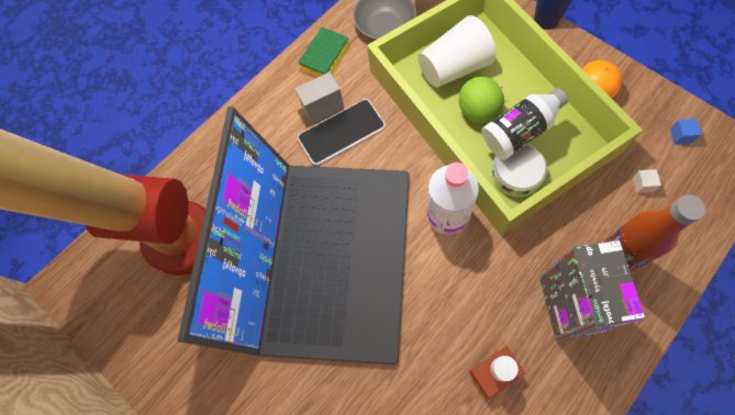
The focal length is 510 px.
estimated 3D distance, the cylinder near (503, 369) to the laptop near (298, 257) = 342 mm
viewer distance to the cylinder near (503, 369) = 670 mm
the laptop near (298, 257) depth (from camera) = 792 mm
depth of the cube near (686, 131) = 794 mm
the spot at pixel (396, 47) distance to camera = 876 mm
the spot at pixel (546, 57) depth value = 843 mm
viewer distance to the spot at pixel (436, 11) = 859 mm
the spot at pixel (461, 63) depth estimate = 826 mm
